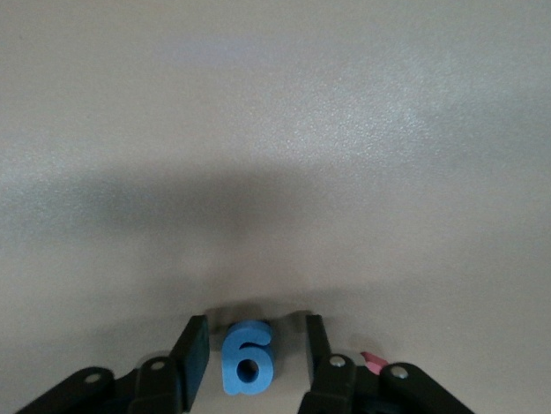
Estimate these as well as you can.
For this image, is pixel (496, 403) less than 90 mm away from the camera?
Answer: No.
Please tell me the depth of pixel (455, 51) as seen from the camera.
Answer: 144 mm.
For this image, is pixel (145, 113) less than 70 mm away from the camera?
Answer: No.
